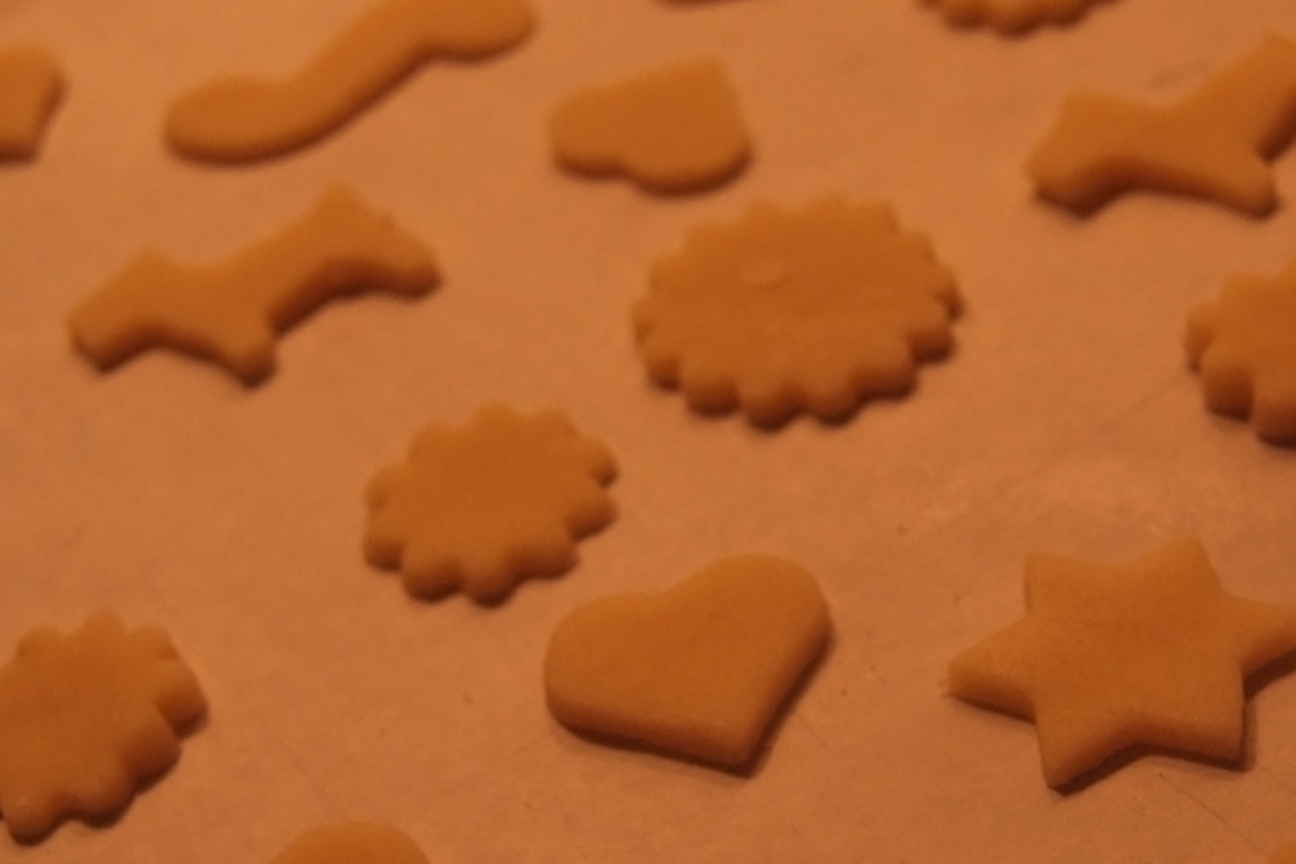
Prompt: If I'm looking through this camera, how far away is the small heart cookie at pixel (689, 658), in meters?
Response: Approximately 0.345 m.

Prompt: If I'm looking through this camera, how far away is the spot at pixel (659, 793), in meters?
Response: Approximately 0.340 m.

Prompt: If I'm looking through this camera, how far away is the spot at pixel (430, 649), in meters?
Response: Approximately 0.362 m.

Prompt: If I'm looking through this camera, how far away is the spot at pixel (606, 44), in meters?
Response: Approximately 0.451 m.

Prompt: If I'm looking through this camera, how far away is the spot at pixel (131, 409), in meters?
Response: Approximately 0.401 m.

